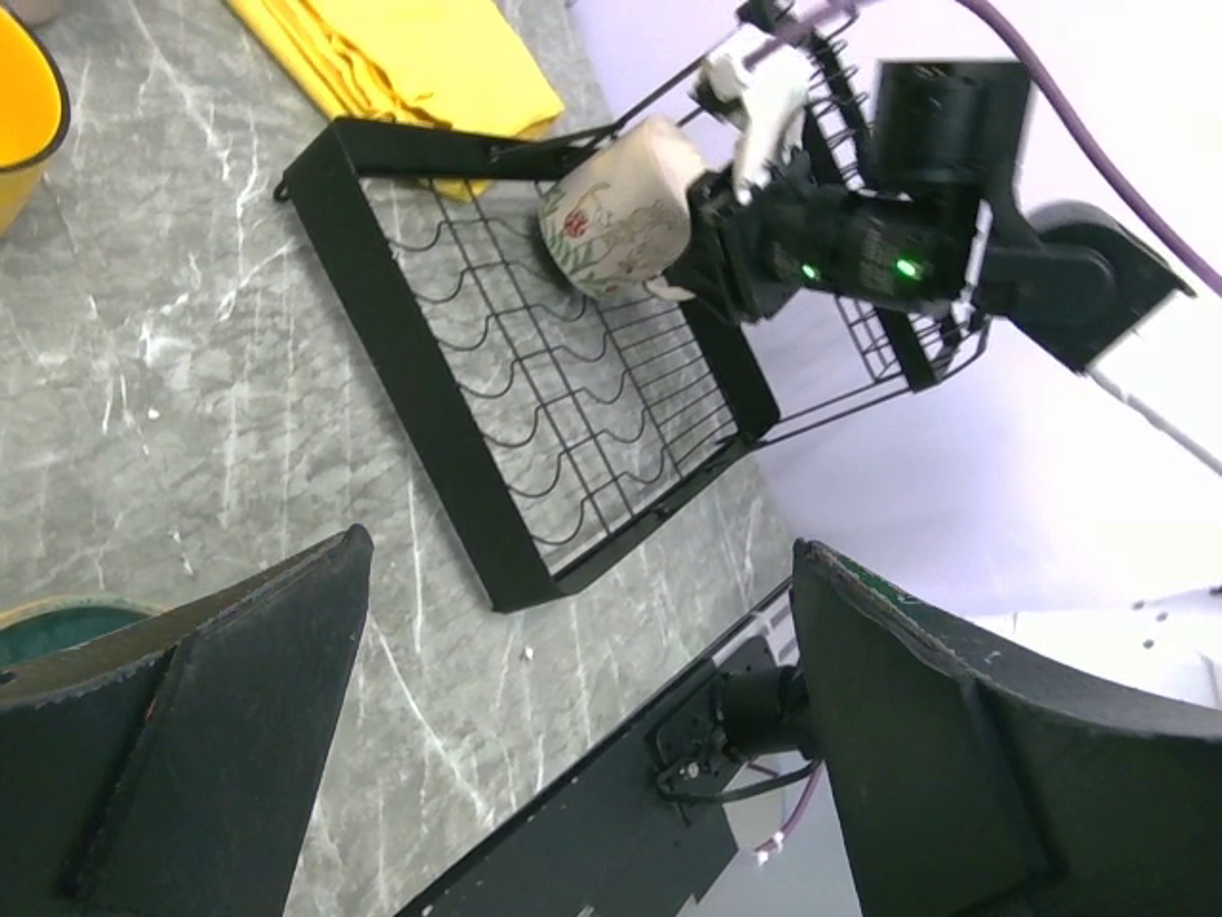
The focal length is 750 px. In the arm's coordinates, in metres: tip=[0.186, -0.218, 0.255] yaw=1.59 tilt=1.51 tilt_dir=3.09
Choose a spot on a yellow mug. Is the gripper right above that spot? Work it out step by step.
Yellow mug: at (31, 81)
Where the gripper would land: (106, 740)
Error right in the picture ≈ -0.126 m
Error up in the picture ≈ 0.193 m
Picture right, in the arm's axes = (cos(yaw), sin(yaw)) = (cos(1.59), sin(1.59)) = (-0.019, 1.000)
Picture up, in the arm's axes = (-sin(yaw), cos(yaw)) = (-1.000, -0.019)
Move = error right × picture right + error up × picture up = -0.126 × (-0.019, 1.000) + 0.193 × (-1.000, -0.019) = (-0.191, -0.130) m
Goal = tip + move = (0.186, -0.218) + (-0.191, -0.130) = (-0.005, -0.348) m
Distance to move = √((-0.191)² + (-0.130)²) = 0.231 m
Lined up (within 0.02 m)? 0.231 ≥ 0.02, so no
